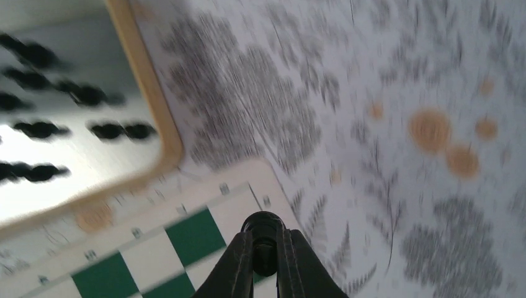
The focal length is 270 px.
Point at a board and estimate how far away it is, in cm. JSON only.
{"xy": [97, 162], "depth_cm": 20.4}
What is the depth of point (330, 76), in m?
0.226
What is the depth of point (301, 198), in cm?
21.8
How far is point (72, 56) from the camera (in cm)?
20.5
